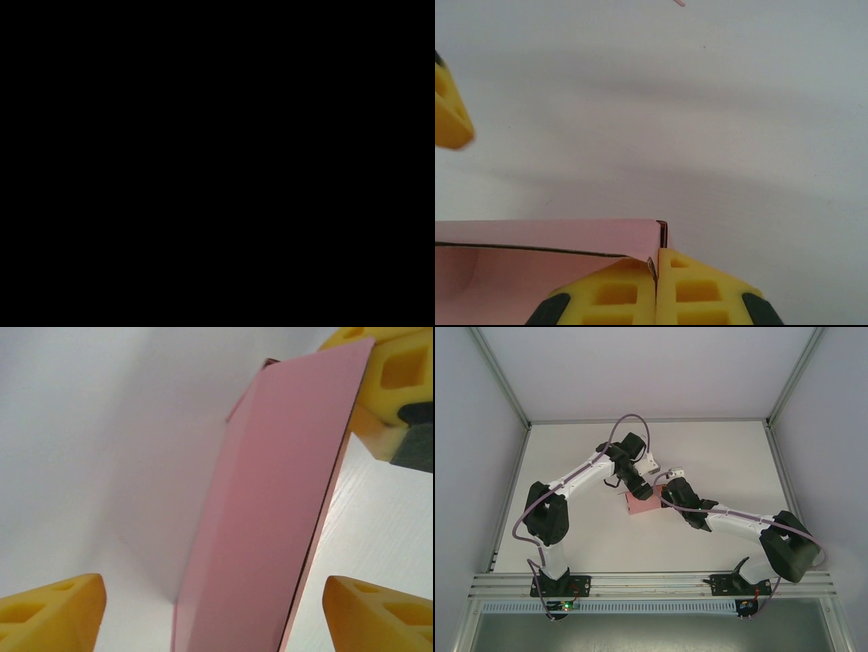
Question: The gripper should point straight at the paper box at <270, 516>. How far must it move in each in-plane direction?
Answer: 17 millimetres to the right / 24 millimetres up

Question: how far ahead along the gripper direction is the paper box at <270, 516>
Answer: about 9 millimetres

